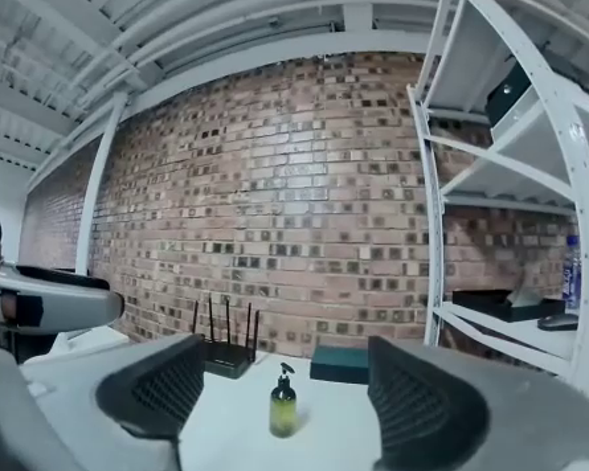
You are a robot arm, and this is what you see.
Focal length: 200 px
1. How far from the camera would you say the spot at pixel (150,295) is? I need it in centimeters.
Around 97.9 cm
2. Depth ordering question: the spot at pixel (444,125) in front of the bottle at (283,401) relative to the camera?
No
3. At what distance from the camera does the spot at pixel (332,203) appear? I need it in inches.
Around 32.5 in
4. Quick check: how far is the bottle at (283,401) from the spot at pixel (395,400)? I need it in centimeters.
Around 40.5 cm
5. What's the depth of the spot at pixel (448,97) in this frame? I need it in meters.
Around 0.654 m
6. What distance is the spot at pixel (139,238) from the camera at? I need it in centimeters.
Around 106.0 cm
